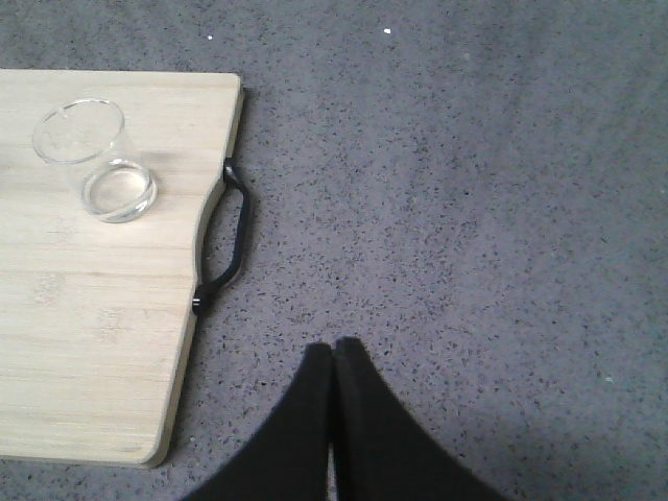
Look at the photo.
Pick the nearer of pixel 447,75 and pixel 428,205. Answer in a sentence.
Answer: I'd say pixel 428,205.
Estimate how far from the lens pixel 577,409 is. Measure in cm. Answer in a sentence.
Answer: I'd estimate 27.1 cm.
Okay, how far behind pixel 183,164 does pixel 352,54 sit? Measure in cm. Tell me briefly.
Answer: About 8.4 cm.
